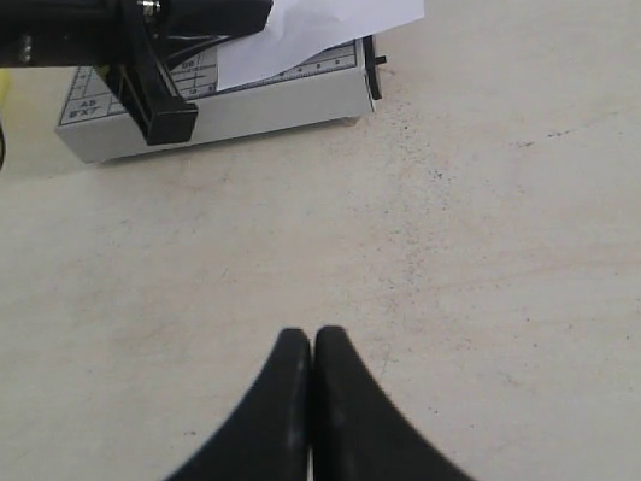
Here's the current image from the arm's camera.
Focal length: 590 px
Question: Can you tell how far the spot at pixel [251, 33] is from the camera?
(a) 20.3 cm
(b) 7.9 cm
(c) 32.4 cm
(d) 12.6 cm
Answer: (c) 32.4 cm

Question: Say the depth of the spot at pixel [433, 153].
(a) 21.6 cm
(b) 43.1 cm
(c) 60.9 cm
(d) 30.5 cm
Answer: (d) 30.5 cm

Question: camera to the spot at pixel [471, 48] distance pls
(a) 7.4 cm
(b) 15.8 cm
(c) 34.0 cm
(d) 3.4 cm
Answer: (c) 34.0 cm

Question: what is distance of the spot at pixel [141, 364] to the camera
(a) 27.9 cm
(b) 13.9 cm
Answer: (a) 27.9 cm

